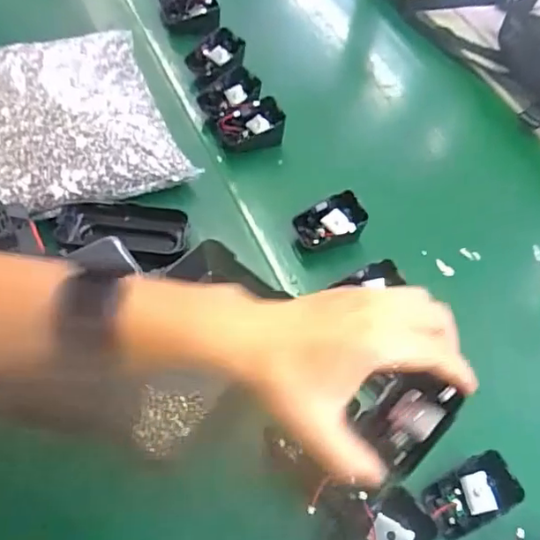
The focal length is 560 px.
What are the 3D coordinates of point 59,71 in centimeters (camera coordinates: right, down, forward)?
(-20.2, -19.3, 60.8)

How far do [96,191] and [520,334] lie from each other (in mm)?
520

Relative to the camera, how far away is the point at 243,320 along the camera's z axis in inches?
12.53

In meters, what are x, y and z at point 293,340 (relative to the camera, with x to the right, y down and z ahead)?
(0.015, 0.040, 0.306)

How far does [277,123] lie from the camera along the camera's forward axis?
1.991ft

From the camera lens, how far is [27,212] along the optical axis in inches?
20.05

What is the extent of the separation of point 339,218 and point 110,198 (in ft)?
0.705

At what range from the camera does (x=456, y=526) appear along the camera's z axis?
392mm

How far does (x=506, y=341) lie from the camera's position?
27.46 inches

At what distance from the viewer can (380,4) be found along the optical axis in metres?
0.865

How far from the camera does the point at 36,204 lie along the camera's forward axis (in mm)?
524

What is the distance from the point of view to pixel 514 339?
69.0cm

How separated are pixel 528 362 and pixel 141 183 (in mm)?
508

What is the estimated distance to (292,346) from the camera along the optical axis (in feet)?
1.002

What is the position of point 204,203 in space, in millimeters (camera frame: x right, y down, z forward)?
(-58, -62, 568)

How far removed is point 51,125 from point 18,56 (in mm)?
144
